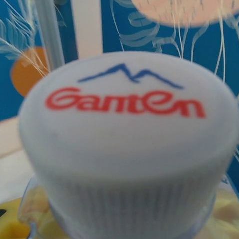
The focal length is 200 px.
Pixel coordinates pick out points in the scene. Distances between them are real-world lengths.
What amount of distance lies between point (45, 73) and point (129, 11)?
1.289ft

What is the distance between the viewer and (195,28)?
21.6 centimetres

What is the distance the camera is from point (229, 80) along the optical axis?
0.207 meters

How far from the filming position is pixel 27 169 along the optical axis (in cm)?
61.2

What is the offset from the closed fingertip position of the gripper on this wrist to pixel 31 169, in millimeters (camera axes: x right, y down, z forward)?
(-275, 122, 515)

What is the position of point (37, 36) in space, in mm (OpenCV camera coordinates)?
(-223, -225, 534)

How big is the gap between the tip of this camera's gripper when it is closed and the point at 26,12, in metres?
0.551

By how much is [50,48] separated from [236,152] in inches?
20.74

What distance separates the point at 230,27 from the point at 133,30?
5.76 inches

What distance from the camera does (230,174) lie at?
251 millimetres

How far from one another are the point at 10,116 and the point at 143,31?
50.0cm

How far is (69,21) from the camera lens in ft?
1.468

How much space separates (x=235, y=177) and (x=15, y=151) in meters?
0.654

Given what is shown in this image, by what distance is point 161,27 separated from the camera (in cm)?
25.4

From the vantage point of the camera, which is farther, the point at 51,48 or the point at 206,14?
the point at 51,48

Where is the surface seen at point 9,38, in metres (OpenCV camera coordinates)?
(-0.276, -0.204, 0.497)

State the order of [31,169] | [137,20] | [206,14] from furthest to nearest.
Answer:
[31,169], [137,20], [206,14]

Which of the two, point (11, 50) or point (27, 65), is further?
point (27, 65)

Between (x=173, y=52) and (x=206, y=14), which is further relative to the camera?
(x=173, y=52)

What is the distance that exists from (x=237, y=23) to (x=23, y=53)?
520mm

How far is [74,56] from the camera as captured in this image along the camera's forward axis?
50.4 centimetres

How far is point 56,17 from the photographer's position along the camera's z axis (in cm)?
49.4

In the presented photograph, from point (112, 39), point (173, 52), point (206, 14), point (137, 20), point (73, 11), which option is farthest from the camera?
point (73, 11)

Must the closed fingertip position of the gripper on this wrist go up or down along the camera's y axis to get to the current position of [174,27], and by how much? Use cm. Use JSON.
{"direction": "up", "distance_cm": 14.7}

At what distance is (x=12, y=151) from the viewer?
2.170 ft

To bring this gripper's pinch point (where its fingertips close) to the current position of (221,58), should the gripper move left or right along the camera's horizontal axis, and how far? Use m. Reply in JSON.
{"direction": "right", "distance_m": 0.105}

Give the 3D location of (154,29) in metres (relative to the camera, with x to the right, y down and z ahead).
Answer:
(0.047, -0.122, 0.264)
